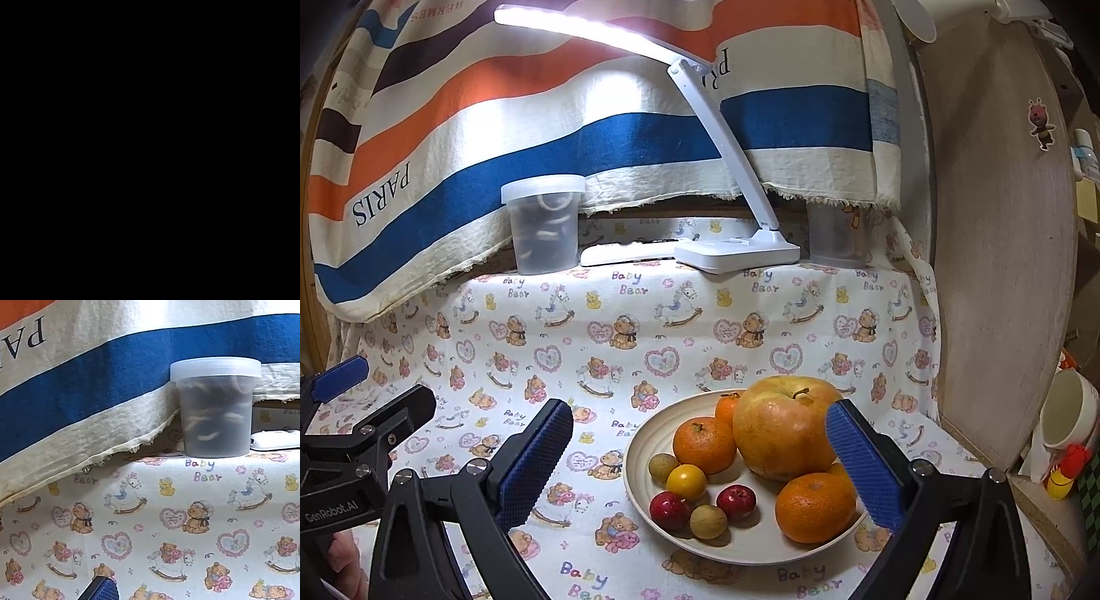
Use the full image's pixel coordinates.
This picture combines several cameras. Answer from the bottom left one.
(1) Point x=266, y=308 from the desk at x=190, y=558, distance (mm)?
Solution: The distance is about 313 millimetres.
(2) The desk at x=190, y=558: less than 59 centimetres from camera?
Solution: Yes
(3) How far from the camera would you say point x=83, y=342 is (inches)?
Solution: I'd estimate 10.5 inches.
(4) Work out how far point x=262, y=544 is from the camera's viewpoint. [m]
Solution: Approximately 0.282 metres.
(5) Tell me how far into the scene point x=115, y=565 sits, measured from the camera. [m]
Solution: Roughly 0.305 metres from the viewpoint.
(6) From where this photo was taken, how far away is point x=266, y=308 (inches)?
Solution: Its depth is about 11.7 inches.
